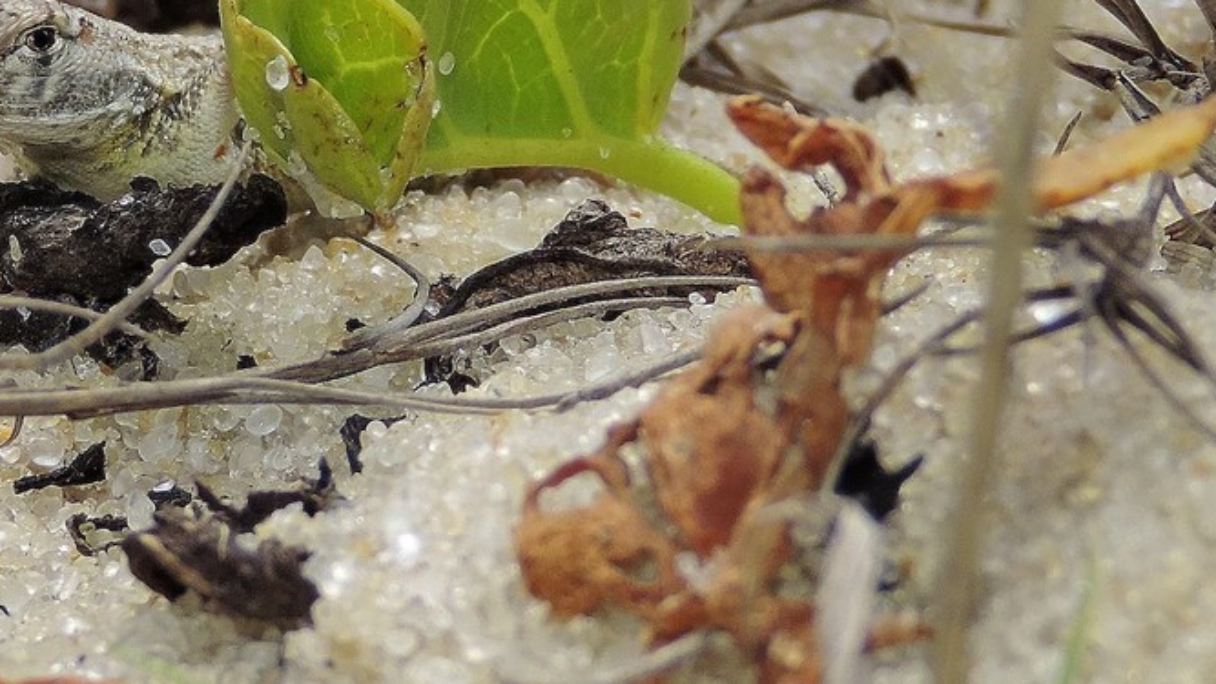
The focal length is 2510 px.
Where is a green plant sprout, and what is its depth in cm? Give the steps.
Location: (469, 22)
Opposite edges: (225, 22), (688, 22)
Size in the image = 688 − 225 = 463 px
Physical size ≈ 2.9 cm
Distance = focal length × physical size / size in the image = 2510 × 2.9 / 463 = 15.7 cm
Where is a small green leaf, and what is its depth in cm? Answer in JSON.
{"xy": [327, 72], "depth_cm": 15.5}
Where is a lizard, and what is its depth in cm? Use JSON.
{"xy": [72, 90], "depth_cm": 16.1}
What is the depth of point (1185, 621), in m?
0.12
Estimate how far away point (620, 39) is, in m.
0.16
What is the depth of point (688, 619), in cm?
11.9
